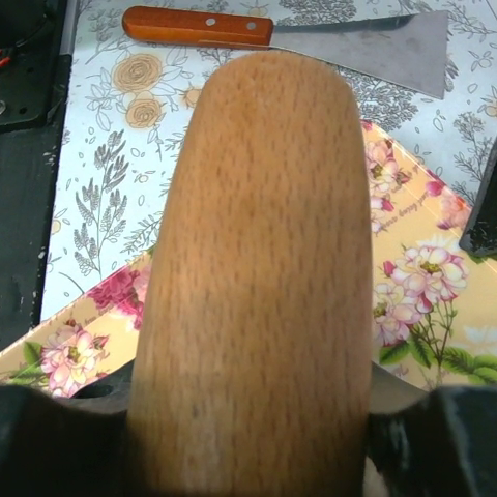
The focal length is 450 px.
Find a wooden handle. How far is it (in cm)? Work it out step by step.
Position in the image: (154, 25)
Opposite edges: (122, 21), (270, 36)
Apparent span = √((270 − 122)² + (36 − 21)²) = 149 px
Real span ≈ 11.4 cm
Depth = focal length × real span ÷ apparent span = 450 × 11.4 ÷ 149 = 34.4 cm
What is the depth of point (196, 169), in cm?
6.5
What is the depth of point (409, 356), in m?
0.232
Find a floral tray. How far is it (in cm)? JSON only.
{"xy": [480, 325], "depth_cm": 23.4}
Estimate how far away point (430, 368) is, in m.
0.229
